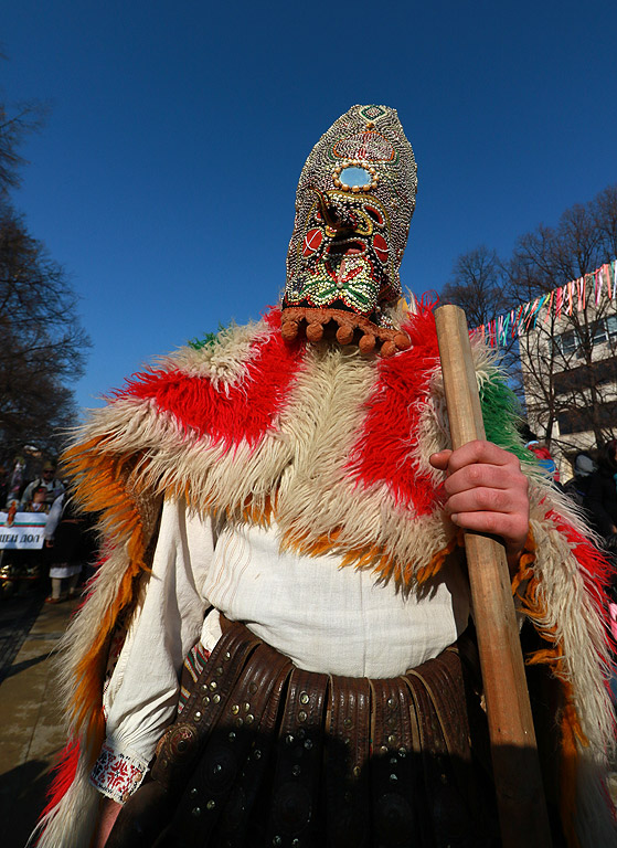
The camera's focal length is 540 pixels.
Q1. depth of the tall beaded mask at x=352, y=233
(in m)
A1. 0.844 metres

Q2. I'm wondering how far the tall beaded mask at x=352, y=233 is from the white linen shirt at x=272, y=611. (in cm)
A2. 57.9 centimetres

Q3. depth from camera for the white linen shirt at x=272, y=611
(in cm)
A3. 72.8 centimetres

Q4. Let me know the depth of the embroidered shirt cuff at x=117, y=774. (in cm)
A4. 73.9 centimetres

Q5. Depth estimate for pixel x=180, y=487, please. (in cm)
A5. 80.8 centimetres

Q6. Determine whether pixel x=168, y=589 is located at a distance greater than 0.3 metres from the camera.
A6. yes

